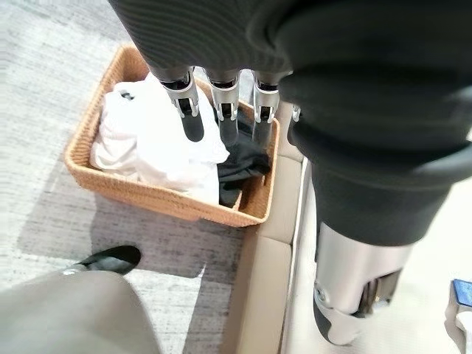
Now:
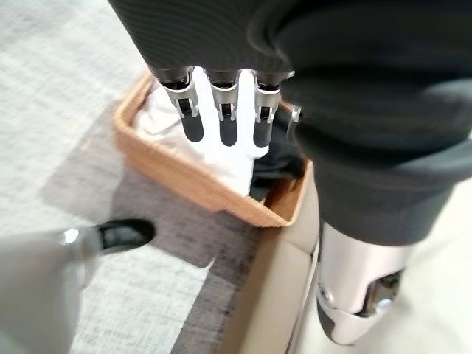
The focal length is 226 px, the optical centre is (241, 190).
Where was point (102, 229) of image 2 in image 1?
[86, 265]
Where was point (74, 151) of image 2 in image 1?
[43, 194]
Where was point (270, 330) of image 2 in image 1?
[262, 325]
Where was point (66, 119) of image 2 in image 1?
[27, 165]
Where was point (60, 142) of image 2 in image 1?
[27, 188]
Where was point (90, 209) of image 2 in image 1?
[70, 248]
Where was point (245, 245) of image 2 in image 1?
[233, 246]
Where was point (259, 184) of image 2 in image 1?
[229, 187]
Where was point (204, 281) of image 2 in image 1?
[199, 289]
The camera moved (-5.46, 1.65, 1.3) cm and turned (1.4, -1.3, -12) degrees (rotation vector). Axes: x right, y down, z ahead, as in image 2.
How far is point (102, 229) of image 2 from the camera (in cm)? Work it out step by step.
Same point in image 1: (86, 265)
Lens distortion: small
With the camera's turn undone = (86, 265) rotated by (-1.4, 1.3, 12) degrees = (80, 237)
Parallax in x = 80 - 102 = -22 px
Pixels from centre = 80 - 241 = -161 px
Depth = (focal length * move right - pixels from centre * move ahead) / parallax = (226 * (-5.46) - (-161) * 1.3) / (-22) = (-1233.96 - (-209.3)) / (-22) = -1024.66 / (-22) = 46.6 cm
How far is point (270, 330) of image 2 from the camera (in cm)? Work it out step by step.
Same point in image 1: (262, 325)
Lens distortion: small
With the camera's turn undone = (262, 325) rotated by (-1.4, 1.3, 12) degrees = (238, 335)
Parallax in x = 238 - 270 = -32 px
Pixels from centre = 238 - 241 = -3 px
Depth = (focal length * move right - pixels from centre * move ahead) / parallax = (226 * (-5.46) - (-3) * 1.3) / (-32) = (-1233.96 - (-3.9)) / (-32) = -1230.06 / (-32) = 38.4 cm
